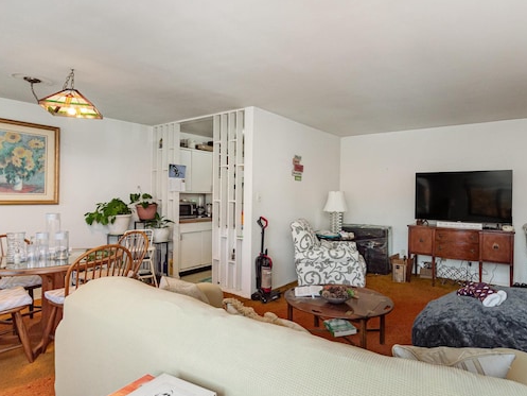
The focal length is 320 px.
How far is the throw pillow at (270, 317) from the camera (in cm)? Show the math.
Edges: (223, 308), (306, 329)
True size ~ 38.5 cm
Size in pixels = sqrt((306 - 223)**2 + (329 - 308)**2) = 86 px
Distance from the camera = focal length * true size / size in pixels = 320 * 38.5 / 86 = 143.3 cm
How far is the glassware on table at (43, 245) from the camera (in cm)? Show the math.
Edges: (40, 232), (44, 262)
True size ~ 25.4 cm
Size in pixels = sqrt((44 - 40)**2 + (262 - 232)**2) = 30 px
Distance from the camera = focal length * true size / size in pixels = 320 * 25.4 / 30 = 270.9 cm
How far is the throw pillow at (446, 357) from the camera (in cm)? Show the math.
Edges: (392, 352), (511, 365)
True size ~ 37.6 cm
Size in pixels = sqrt((511 - 392)**2 + (365 - 352)**2) = 120 px
Distance from the camera = focal length * true size / size in pixels = 320 * 37.6 / 120 = 100.3 cm
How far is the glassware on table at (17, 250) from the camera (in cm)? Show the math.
Edges: (16, 232), (16, 265)
True size ~ 26.3 cm
Size in pixels = 265 - 232 = 33 px
Distance from the camera = focal length * true size / size in pixels = 320 * 26.3 / 33 = 255.0 cm
